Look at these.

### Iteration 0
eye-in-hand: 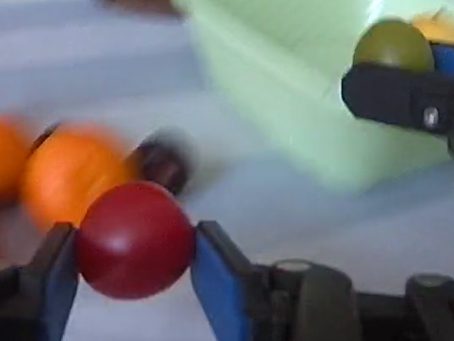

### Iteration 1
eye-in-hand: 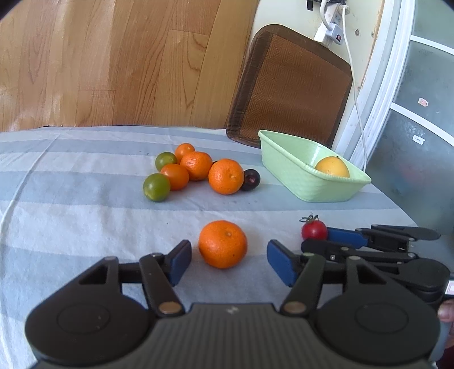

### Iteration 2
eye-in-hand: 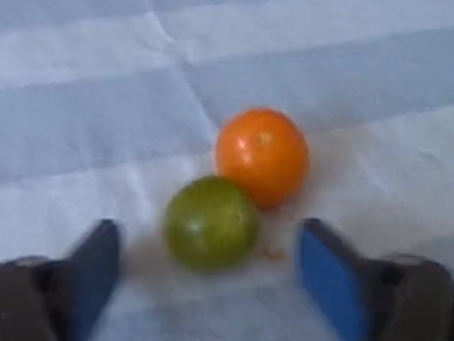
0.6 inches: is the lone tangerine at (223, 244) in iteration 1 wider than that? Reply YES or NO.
YES
